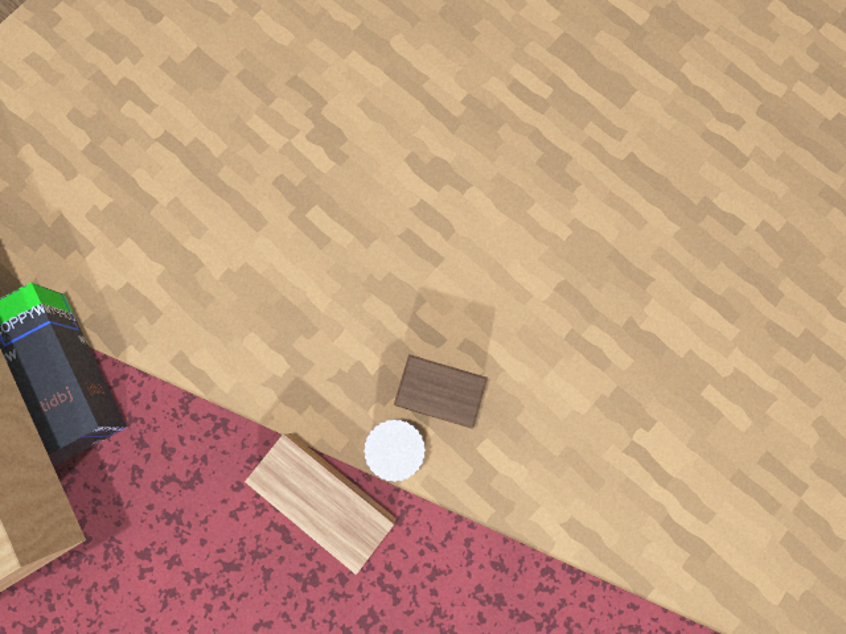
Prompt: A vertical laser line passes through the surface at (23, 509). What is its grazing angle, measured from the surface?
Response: ~17°.

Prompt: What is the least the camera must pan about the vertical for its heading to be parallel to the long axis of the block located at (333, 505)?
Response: ~52°.

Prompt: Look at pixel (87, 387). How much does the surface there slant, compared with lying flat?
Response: ~89°.

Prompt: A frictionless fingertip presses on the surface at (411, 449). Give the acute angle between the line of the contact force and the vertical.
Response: ~0°.

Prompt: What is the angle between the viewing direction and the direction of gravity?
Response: ~10°.

